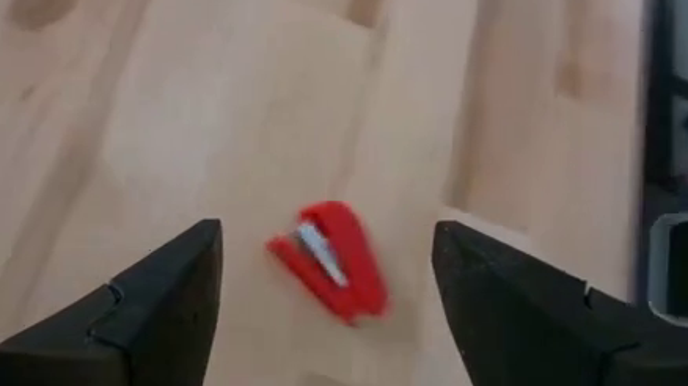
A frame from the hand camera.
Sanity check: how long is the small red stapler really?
3.9cm
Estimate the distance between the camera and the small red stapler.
16.3cm
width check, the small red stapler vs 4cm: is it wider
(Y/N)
N
